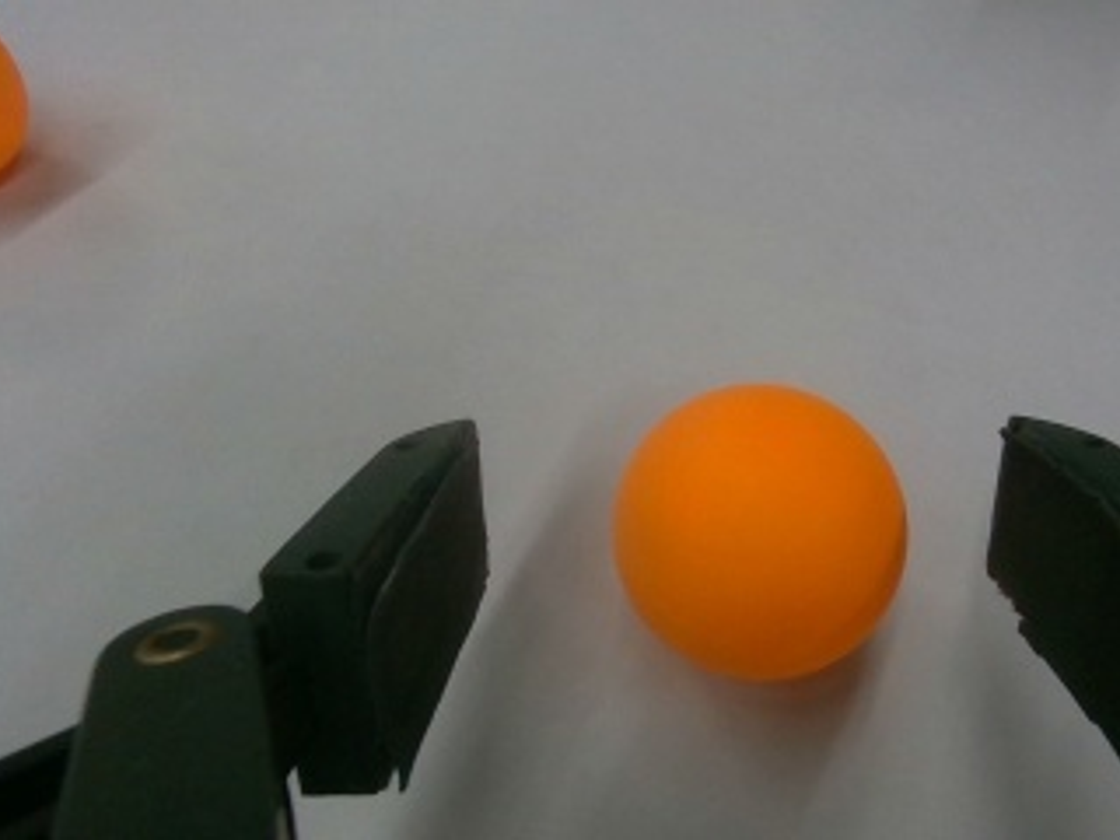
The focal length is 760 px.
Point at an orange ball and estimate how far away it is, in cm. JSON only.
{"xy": [761, 516], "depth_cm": 9.2}
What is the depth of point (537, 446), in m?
0.136
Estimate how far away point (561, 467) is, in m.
0.134
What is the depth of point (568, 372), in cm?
14.5
